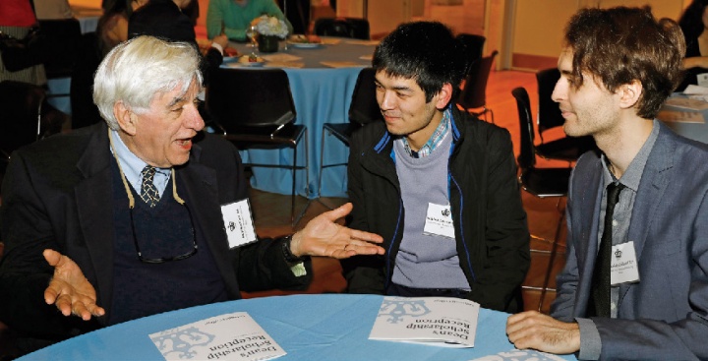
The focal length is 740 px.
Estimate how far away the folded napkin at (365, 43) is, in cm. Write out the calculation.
Opposite edges: (345, 41), (379, 42)
Actual size ≈ 30.4 cm
Apparent size = √((379 − 345)² + (42 − 41)²) = 34 px
Distance from the camera = focal length × actual size ÷ apparent size = 740 × 30.4 ÷ 34 = 661.6 cm
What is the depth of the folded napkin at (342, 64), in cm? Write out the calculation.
Opposite edges: (322, 65), (365, 65)
Actual size ≈ 30.5 cm
Apparent size = 365 − 322 = 43 px
Distance from the camera = focal length × actual size ÷ apparent size = 740 × 30.5 ÷ 43 = 524.9 cm
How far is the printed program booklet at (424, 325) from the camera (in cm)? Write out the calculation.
Opposite edges: (376, 316), (477, 325)
Actual size ≈ 23.7 cm
Apparent size = √((477 − 376)² + (325 − 316)²) = 101 px
Distance from the camera = focal length × actual size ÷ apparent size = 740 × 23.7 ÷ 101 = 173.6 cm
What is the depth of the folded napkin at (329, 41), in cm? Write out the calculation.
Opposite edges: (320, 40), (341, 41)
Actual size ≈ 19.3 cm
Apparent size = √((341 − 320)² + (41 − 40)²) = 21 px
Distance from the camera = focal length × actual size ÷ apparent size = 740 × 19.3 ÷ 21 = 680.1 cm
